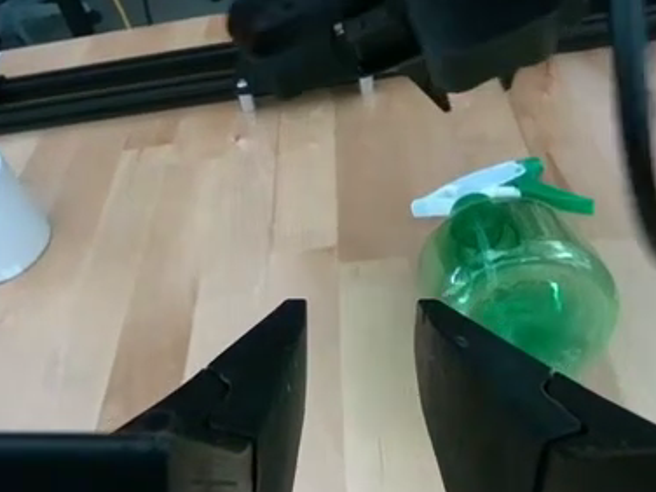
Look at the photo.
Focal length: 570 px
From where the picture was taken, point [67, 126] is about 52.6 cm away.
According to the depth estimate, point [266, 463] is 6.4 cm from the camera.
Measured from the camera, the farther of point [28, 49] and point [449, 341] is point [28, 49].
